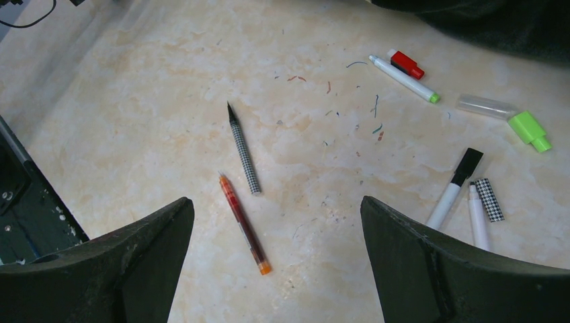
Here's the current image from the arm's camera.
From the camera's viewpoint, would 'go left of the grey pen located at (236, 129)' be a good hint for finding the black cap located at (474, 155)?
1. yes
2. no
2

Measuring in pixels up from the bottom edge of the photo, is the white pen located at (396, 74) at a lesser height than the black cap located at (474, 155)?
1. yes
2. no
2

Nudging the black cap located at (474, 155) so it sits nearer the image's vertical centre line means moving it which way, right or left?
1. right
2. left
2

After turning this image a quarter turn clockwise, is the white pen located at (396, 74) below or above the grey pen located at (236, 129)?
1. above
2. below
2

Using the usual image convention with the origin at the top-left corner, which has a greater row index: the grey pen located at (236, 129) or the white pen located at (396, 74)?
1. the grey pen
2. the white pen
1

